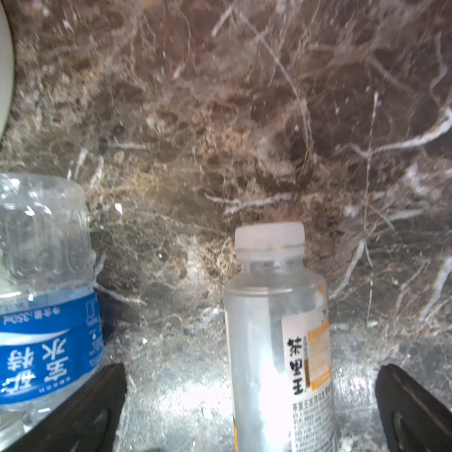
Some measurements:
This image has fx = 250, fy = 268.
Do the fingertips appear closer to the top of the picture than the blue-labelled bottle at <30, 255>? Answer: No.
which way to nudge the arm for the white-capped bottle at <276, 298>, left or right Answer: Hmm, right.
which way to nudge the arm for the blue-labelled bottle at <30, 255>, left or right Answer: Hmm, left.
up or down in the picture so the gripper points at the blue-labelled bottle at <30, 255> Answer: Go up to aim at the blue-labelled bottle at <30, 255>.
